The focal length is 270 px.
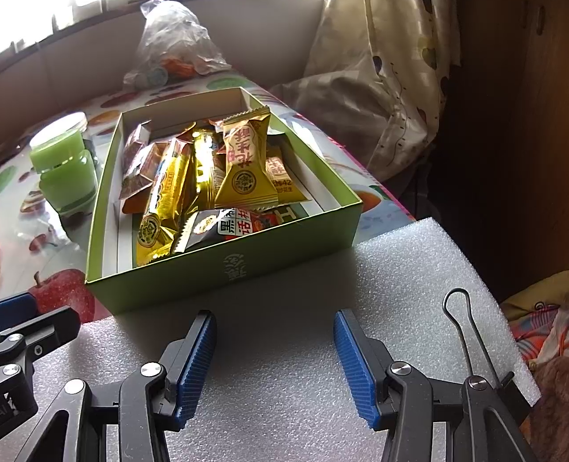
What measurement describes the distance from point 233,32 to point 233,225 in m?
0.662

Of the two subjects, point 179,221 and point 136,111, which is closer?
point 179,221

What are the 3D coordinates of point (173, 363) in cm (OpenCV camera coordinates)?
(-3.6, 4.3, 7.6)

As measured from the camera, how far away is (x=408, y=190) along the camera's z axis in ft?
2.129

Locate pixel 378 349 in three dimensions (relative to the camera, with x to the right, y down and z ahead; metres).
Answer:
(0.033, 0.041, 0.085)

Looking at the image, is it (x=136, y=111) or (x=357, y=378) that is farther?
(x=136, y=111)

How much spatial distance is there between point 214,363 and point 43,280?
148mm

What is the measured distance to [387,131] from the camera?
543 millimetres

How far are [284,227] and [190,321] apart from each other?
0.216ft

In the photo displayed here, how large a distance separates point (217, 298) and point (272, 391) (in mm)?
56

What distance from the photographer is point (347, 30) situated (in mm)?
564

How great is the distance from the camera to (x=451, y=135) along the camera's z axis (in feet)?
2.110

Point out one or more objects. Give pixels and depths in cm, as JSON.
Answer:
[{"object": "green jar", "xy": [64, 175], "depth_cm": 16.3}, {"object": "snacks", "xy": [203, 184], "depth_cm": 17.2}, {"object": "green box", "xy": [230, 268], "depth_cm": 13.3}]

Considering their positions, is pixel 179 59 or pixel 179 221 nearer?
pixel 179 221

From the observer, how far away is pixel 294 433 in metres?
0.089

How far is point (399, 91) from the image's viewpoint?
490mm

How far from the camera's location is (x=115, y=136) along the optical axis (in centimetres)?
21.6

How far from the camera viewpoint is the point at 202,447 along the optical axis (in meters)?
0.082
